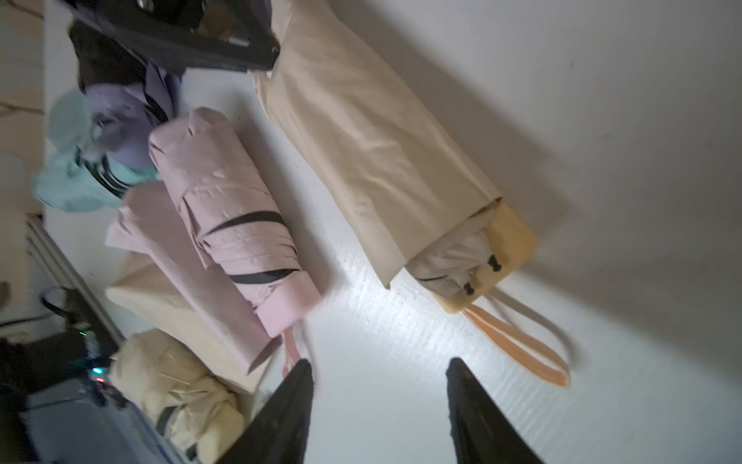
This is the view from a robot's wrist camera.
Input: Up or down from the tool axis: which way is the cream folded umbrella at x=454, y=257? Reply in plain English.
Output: To aim directly at the cream folded umbrella at x=454, y=257, the end effector must shift, in its own frame, up.
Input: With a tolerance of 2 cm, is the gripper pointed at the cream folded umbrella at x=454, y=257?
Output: no
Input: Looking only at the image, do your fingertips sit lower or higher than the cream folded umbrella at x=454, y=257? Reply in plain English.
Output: The fingertips are lower in the image.
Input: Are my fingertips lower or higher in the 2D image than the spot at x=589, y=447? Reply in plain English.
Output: In the 2D image, the fingertips appear higher than the spot at x=589, y=447.
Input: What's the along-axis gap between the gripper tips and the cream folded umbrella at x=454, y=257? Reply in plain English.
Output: The along-axis distance from the fingertips to the cream folded umbrella at x=454, y=257 works out to 3.1 cm.
